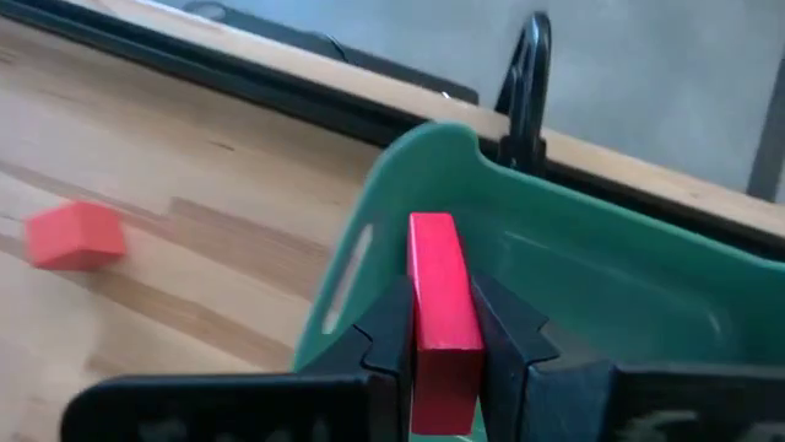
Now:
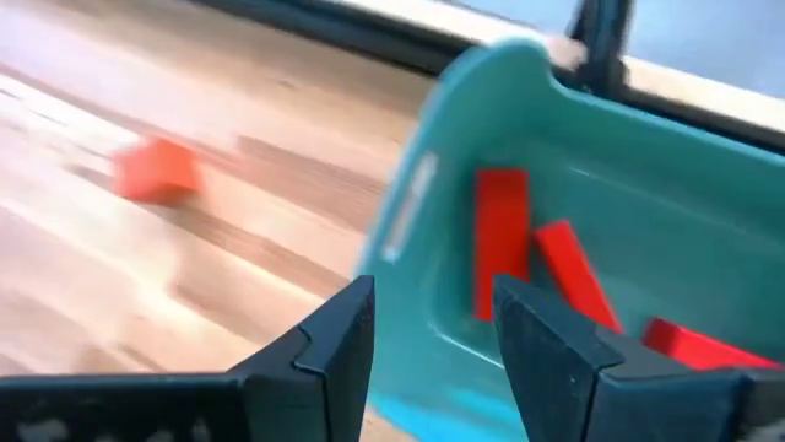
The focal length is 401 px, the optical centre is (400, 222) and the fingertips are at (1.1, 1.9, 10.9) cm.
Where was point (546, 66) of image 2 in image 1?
[474, 144]
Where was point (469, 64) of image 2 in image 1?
[407, 139]
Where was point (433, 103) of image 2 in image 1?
[376, 172]
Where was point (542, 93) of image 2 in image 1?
[472, 167]
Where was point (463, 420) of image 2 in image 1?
out of view
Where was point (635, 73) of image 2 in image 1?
[553, 145]
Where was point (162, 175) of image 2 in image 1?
[84, 240]
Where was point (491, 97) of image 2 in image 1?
[427, 168]
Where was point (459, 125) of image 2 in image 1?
[398, 193]
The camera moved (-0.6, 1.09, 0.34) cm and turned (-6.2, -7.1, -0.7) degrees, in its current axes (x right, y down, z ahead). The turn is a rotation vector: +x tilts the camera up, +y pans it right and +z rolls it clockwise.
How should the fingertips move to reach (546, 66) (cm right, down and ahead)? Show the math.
In image 1: (474, 144)
Lens distortion: small
With the camera's turn undone = (474, 144) rotated by (6.2, 7.1, 0.7) degrees = (531, 96)
Disparity in y = 96 - 66 = 30 px
Pixels from centre = 96 - 222 = -126 px
Depth = (focal length * move down - pixels from centre * move ahead) / disparity = (401 * 1.09 - (-126) * 0.34) / 30 = (437.09 - (-42.84)) / 30 = 479.93 / 30 = 16.0 cm
Right of the camera = (x - centre x) * depth / focal length = (546 - 400) * 16.0 / 401 = 5.8 cm
Down from the camera = (y - centre y) * depth / focal length = (66 - 222) * 16.0 / 401 = -6.2 cm
Offset = (right, down, depth) - fingertips = (5.8, -6.2, 16.0) - (1.1, 1.9, 10.9) = (4.7, -8.1, 5.1) cm
Would closing now pinch that exact spot? no
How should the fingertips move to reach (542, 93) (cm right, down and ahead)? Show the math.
In image 1: (472, 167)
Lens distortion: small
With the camera's turn undone = (472, 167) rotated by (6.2, 7.1, 0.7) degrees = (528, 121)
Disparity in y = 121 - 93 = 28 px
Pixels from centre = 121 - 222 = -101 px
Depth = (focal length * move down - pixels from centre * move ahead) / disparity = (401 * 1.09 - (-101) * 0.34) / 28 = (437.09 - (-34.34)) / 28 = 471.43 / 28 = 16.8 cm
Right of the camera = (x - centre x) * depth / focal length = (542 - 400) * 16.8 / 401 = 5.9 cm
Down from the camera = (y - centre y) * depth / focal length = (93 - 222) * 16.8 / 401 = -5.4 cm
Offset = (right, down, depth) - fingertips = (5.9, -5.4, 16.8) - (1.1, 1.9, 10.9) = (4.8, -7.3, 5.9) cm
Would closing now pinch that exact spot? no
